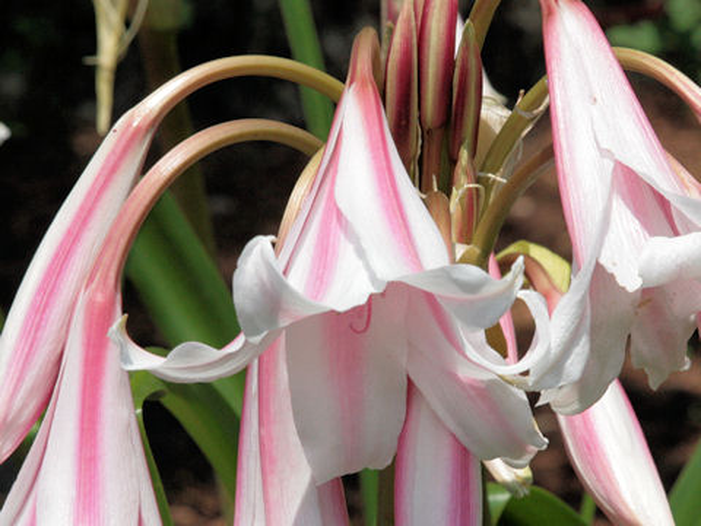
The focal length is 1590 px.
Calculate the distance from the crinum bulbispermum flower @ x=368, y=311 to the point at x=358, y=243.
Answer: 1.4 inches
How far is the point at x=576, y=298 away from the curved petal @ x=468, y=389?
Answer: 1.5 inches
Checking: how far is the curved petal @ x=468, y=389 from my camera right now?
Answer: 14.2 inches
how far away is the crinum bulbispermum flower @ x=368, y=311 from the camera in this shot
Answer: 14.8 inches
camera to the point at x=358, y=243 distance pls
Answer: 13.6 inches
